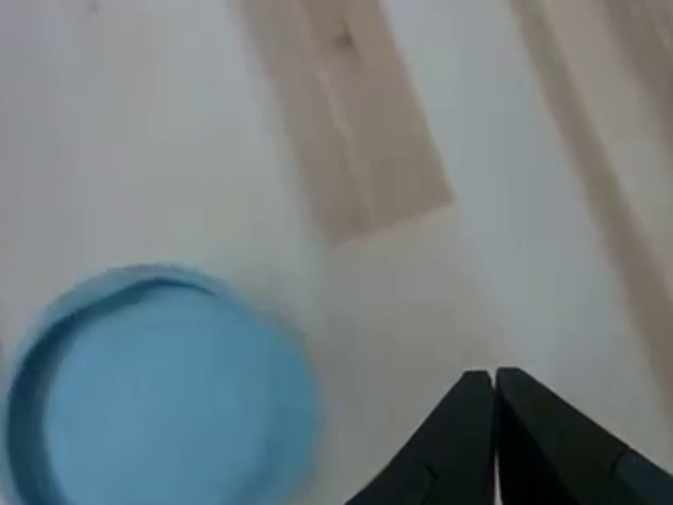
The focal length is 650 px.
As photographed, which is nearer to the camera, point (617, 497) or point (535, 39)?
point (617, 497)

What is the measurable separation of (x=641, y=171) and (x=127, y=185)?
0.145m

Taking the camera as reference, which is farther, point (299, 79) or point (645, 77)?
point (299, 79)

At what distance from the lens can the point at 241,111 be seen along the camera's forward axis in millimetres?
198

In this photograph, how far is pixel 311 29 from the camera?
0.658 feet

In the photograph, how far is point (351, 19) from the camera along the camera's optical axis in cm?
19.9

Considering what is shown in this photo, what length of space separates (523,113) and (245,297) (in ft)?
0.304

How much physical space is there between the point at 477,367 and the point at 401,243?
0.039 m

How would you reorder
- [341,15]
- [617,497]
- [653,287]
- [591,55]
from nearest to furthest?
[617,497], [653,287], [591,55], [341,15]

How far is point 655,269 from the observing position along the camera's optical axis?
0.524 feet

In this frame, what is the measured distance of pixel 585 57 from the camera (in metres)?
0.180

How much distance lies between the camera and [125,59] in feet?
0.691

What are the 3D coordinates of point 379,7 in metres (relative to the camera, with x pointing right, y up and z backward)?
(0.014, 0.073, -0.198)

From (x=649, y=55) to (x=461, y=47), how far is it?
54 millimetres

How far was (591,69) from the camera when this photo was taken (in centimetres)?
17.9

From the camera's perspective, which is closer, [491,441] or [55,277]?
[491,441]

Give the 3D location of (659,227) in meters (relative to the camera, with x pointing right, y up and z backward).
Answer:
(0.086, 0.007, -0.162)

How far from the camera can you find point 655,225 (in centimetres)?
16.3

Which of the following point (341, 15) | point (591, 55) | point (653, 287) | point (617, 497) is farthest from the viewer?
point (341, 15)

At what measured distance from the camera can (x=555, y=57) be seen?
0.596 feet

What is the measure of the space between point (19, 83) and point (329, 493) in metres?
0.156

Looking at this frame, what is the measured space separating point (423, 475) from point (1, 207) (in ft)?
0.584

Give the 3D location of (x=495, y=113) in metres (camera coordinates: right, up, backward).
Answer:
(0.045, 0.039, -0.181)
